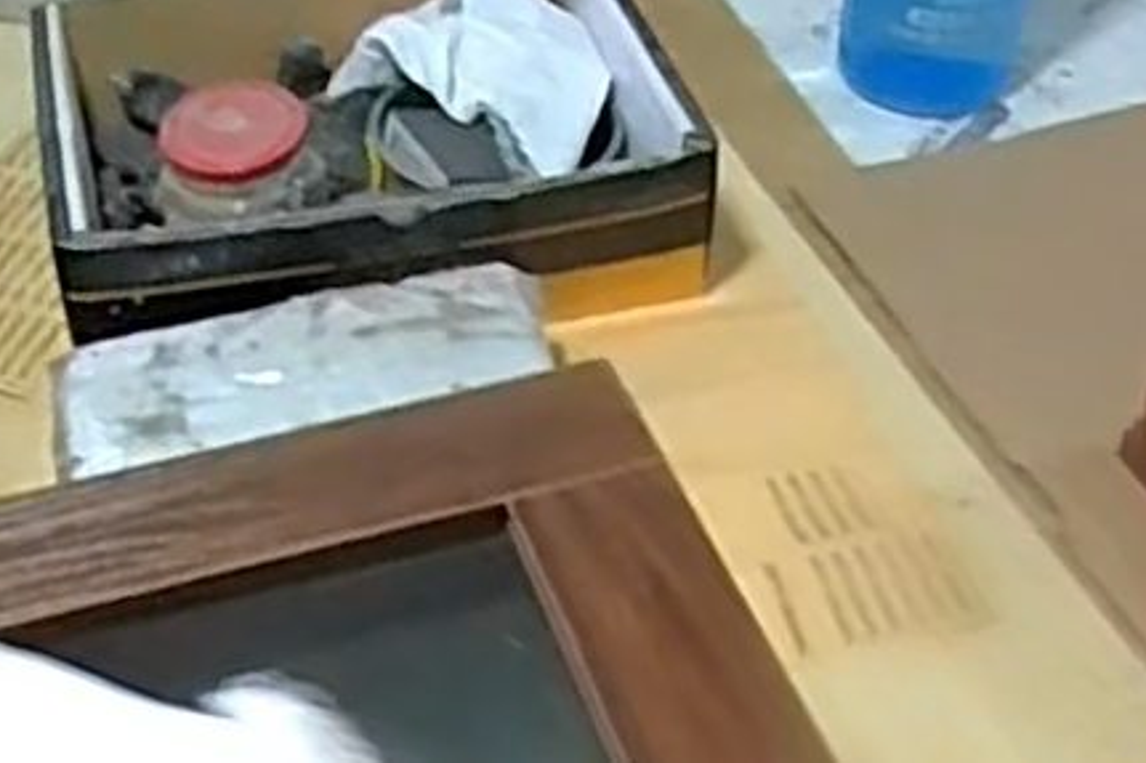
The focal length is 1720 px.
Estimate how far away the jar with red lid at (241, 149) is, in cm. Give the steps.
Edge pixels: (155, 139), (305, 139)
Actual span ≈ 6.8 cm
Span in pixels = 305 - 155 = 150 px
Distance from the camera = focal length * actual span / span in pixels = 1720 * 6.8 / 150 = 78.0 cm
